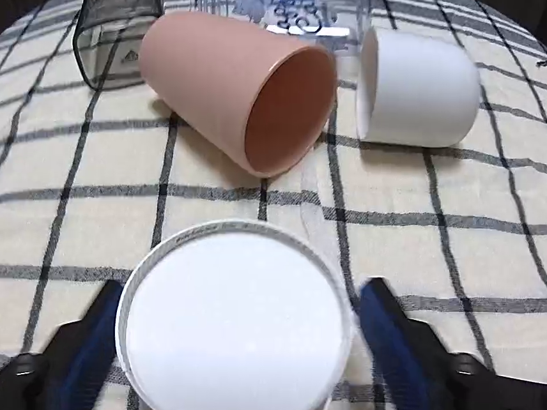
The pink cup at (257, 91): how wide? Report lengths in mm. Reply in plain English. That'd be about 65 mm.
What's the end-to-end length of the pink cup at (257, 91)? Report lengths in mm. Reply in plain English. It's 119 mm long.
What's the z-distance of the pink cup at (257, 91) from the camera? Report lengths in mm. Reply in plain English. Its depth is about 166 mm.
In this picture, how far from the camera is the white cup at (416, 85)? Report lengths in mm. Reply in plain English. 185 mm, roughly.
